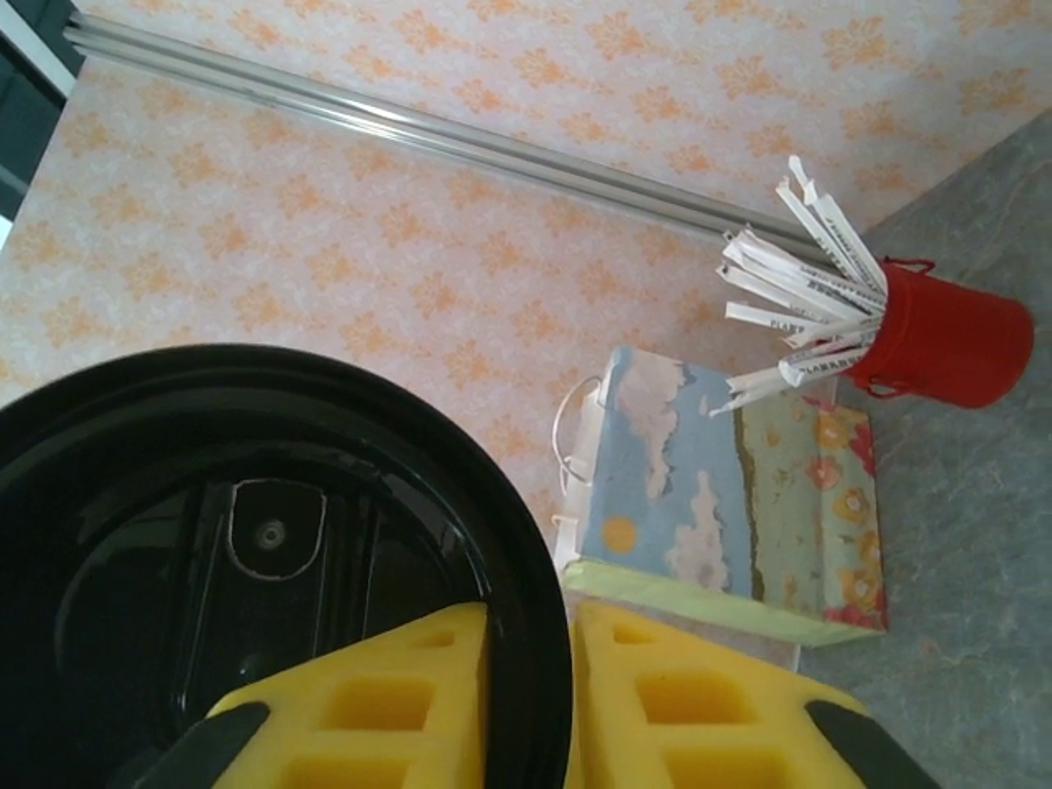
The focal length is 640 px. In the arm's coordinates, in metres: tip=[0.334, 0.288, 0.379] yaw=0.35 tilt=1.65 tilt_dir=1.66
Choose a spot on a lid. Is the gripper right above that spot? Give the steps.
Lid: pixel (224, 513)
Where the gripper would land: (535, 630)
Gap right in the image ~ 0.000 m
Gap up in the image ~ 0.009 m
Image right, in the arm's axes = (cos(yaw), sin(yaw)) = (cos(0.35), sin(0.35)) = (0.939, 0.343)
Image up, in the arm's axes = (-sin(yaw), cos(yaw)) = (-0.343, 0.939)
Move = gap right * image right + gap up * image up = 0.000 * (0.939, 0.343) + 0.009 * (-0.343, 0.939) = (-0.003, 0.008) m
Goal = tip + move = (0.334, 0.288) + (-0.003, 0.008) = (0.331, 0.296) m
Length of the move = sqrt((-0.003)**2 + 0.008**2) = 0.009 m
Lined up (within 0.02 m)? 0.009 < 0.02, so yes
